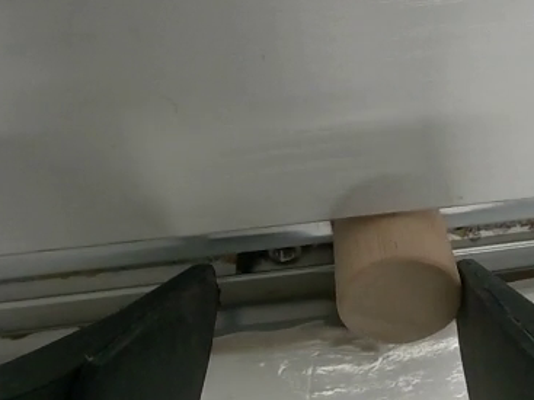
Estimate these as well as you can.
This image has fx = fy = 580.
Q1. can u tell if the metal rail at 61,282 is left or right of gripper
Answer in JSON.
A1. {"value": "left"}

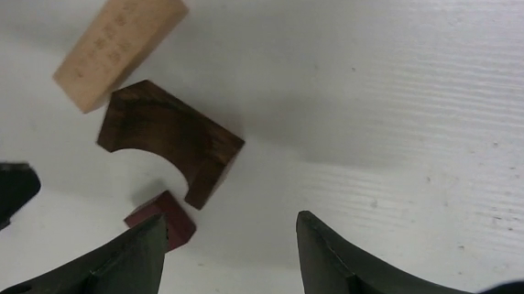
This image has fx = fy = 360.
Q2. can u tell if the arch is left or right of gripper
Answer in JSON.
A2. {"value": "left"}

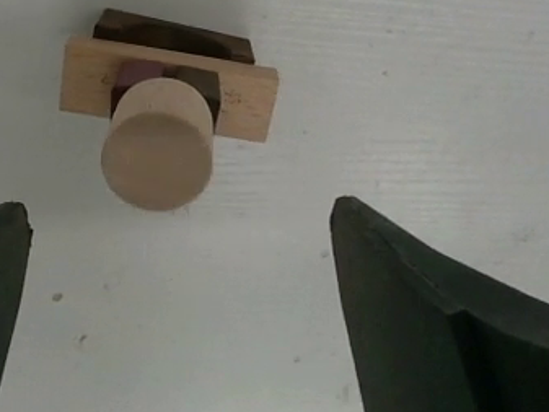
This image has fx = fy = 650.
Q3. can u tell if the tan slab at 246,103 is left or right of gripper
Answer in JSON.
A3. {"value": "right"}

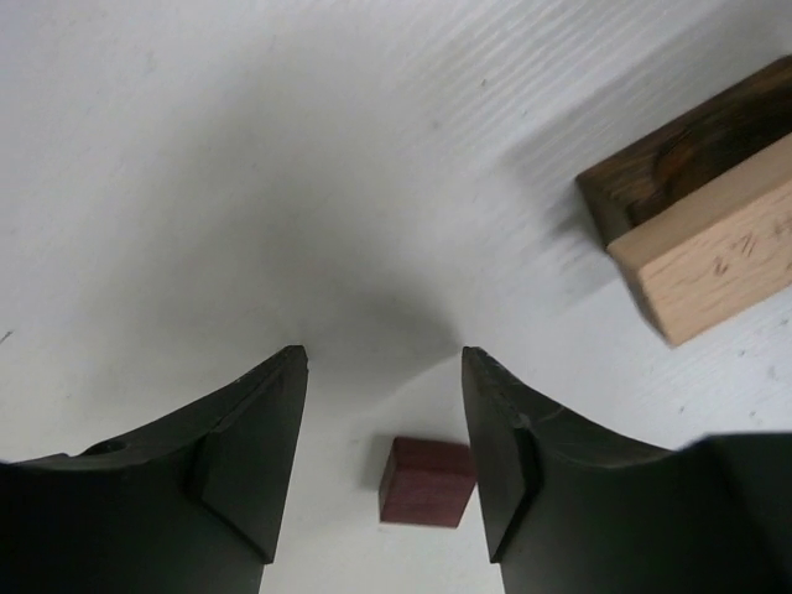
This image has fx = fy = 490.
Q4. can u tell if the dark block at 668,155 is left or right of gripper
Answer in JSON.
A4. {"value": "right"}

